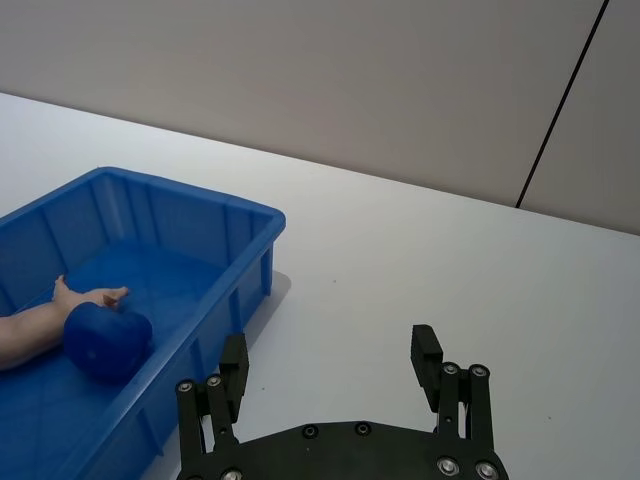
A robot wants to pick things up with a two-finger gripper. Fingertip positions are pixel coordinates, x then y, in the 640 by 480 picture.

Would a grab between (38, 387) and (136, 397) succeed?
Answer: No

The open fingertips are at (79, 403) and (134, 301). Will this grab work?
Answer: No

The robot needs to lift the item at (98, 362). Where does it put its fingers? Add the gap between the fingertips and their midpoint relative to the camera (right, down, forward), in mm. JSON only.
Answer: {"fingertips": [[89, 392], [133, 309]], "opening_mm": 67, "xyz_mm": [-138, 72, 264]}

